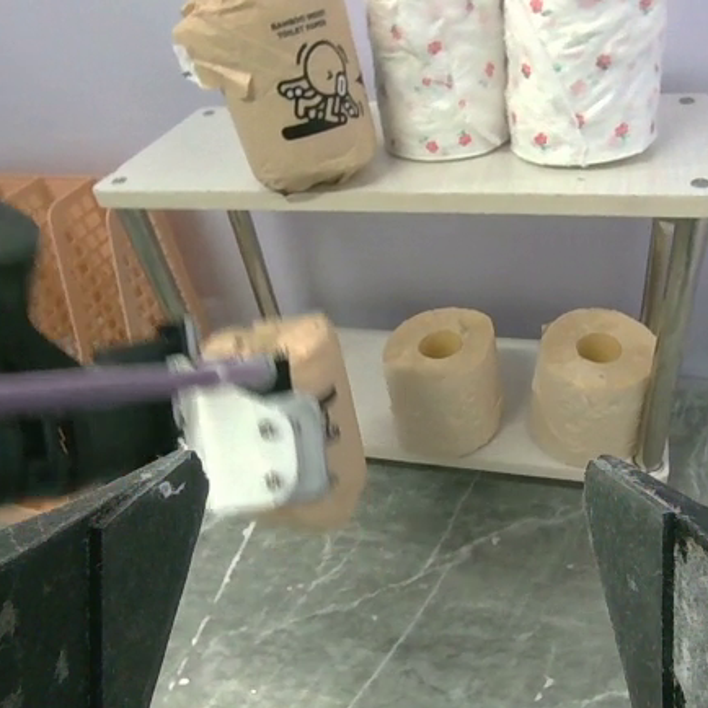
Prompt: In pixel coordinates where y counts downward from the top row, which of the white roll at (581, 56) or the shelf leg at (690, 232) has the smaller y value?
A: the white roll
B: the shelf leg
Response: A

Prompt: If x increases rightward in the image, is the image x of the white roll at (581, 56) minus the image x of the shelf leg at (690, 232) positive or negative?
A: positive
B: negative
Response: B

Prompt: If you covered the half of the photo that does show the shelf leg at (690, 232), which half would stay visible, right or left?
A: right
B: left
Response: B

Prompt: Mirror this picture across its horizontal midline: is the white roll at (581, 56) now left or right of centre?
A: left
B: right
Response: B

